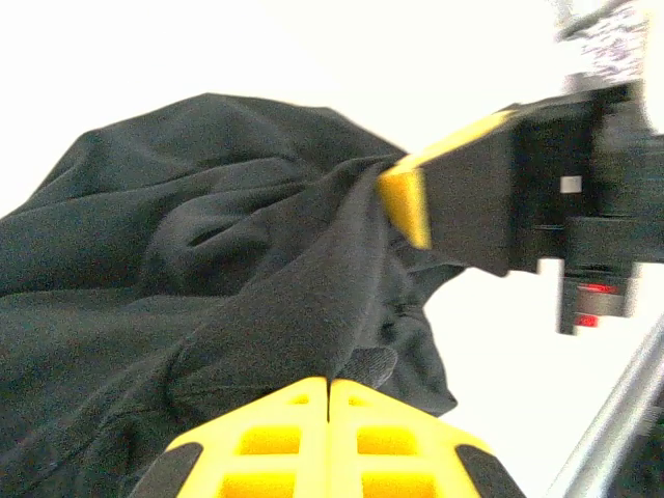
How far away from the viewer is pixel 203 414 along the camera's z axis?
0.121 m

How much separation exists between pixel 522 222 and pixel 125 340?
0.164 metres

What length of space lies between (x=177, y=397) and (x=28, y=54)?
271mm

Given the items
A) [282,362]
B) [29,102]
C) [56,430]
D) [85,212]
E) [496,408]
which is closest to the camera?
[282,362]

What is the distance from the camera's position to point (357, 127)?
32.4 cm

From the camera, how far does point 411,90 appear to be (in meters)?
0.423

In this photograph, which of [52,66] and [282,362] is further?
[52,66]

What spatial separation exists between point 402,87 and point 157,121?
265mm

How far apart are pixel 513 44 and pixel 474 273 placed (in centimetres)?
40.0

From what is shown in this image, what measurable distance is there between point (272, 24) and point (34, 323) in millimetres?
324

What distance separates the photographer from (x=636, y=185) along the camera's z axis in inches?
4.19

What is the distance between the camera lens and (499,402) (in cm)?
30.6

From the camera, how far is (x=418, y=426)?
0.230 feet

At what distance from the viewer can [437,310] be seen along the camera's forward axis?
0.319 meters

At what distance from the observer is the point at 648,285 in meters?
0.457

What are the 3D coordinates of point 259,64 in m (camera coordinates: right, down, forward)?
(-0.056, -0.161, 0.349)

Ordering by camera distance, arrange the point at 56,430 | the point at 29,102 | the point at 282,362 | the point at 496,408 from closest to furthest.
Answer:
the point at 282,362
the point at 56,430
the point at 29,102
the point at 496,408

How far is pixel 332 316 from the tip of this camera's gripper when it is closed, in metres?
0.034

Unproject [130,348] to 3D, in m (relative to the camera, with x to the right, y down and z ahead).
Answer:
(-0.080, 0.039, 0.167)

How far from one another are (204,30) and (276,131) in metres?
0.145

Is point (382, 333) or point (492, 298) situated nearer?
point (382, 333)

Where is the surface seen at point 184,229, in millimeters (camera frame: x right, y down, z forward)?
(-66, -11, 192)

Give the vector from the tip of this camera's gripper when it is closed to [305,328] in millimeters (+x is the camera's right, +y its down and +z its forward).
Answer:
(-7, -11, 29)

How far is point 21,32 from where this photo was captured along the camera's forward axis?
270 mm

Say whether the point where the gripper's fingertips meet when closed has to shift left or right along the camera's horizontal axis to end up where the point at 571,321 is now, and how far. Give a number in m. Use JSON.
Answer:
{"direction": "right", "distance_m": 0.080}

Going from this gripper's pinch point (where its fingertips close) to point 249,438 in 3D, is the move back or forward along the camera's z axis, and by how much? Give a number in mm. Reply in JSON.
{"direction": "back", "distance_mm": 23}

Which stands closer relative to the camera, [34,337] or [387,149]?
[34,337]
